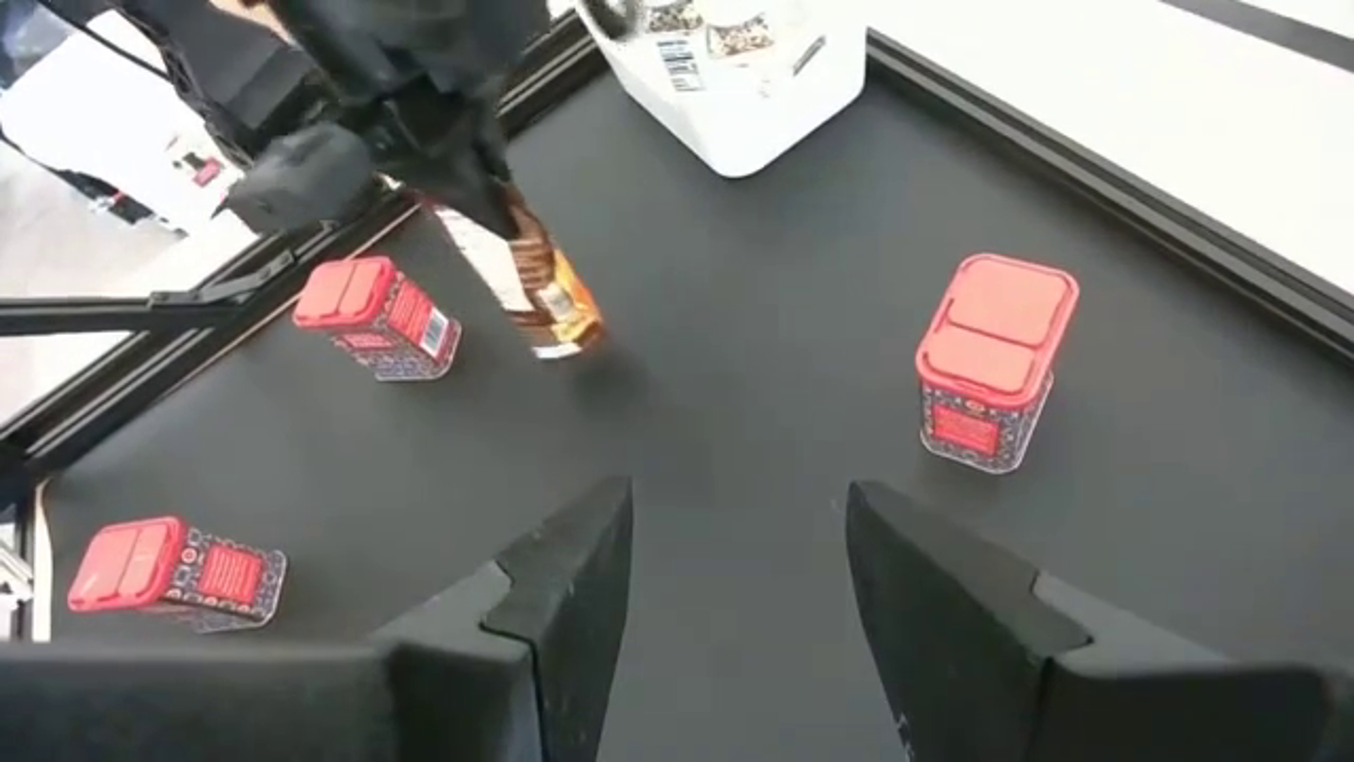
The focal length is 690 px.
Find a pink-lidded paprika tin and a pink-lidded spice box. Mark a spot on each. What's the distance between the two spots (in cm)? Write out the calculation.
Pink-lidded paprika tin: at (1008, 305), depth ≈ 27.8 cm
Pink-lidded spice box: at (166, 570), depth ≈ 37.1 cm
Offset across the image ≈ 43.5 cm
Depth offset = 37.1 - 27.8 = 9.3 cm
Straight-line distance = √(offset across the image² + depth offset²) = √(43.5² + 9.3²) = 44.5 cm
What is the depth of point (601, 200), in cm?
50.9
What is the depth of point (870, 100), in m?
0.469
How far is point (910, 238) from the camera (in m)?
0.408
